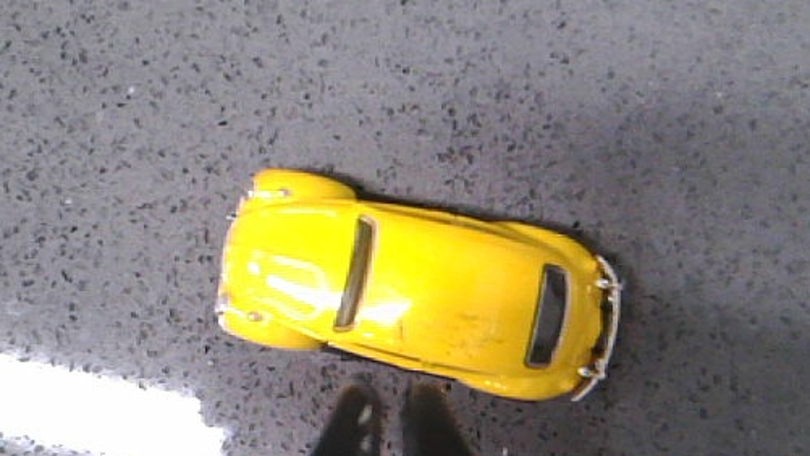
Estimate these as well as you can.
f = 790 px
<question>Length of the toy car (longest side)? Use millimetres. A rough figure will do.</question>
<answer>112 millimeters</answer>
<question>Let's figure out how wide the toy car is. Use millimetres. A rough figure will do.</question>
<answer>42 millimeters</answer>
